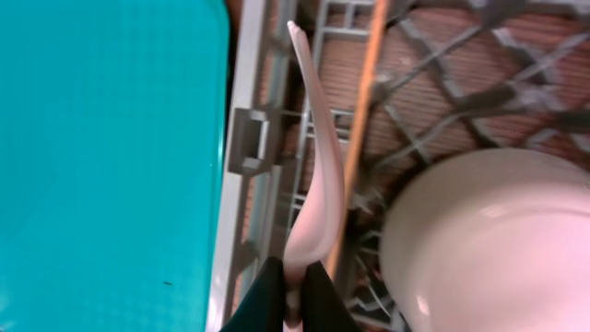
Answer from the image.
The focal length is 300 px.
**Question:** How far is the spot at [383, 57] beyond the grey grid rack at pixel [241, 148] as seen from the camera? [mm]
**Answer:** Close to 65 mm.

**Question:** Looking at this photo, what's the depth of the spot at [140, 169]? [mm]
**Answer:** I'd say 274 mm.

**Question:** The glossy rounded bowl at pixel [489, 241] is less than 70 mm from camera, true? Answer yes or no.
**Answer:** no

**Question:** Would you say the spot at [574, 309] or the spot at [74, 30] is farther from the camera?
**Answer:** The spot at [74, 30] is deeper.

**Question:** Does the spot at [445, 284] lie beyond 50 mm of the camera? Answer yes or no.
**Answer:** yes

**Question:** closer one? the spot at [586, 208] / the spot at [131, 314]
**Answer:** I'd say the spot at [586, 208].

**Question:** Kindly provide the distance between the spot at [574, 309] and the grey grid rack at pixel [241, 148]. [mm]
**Answer:** 145 mm or so.

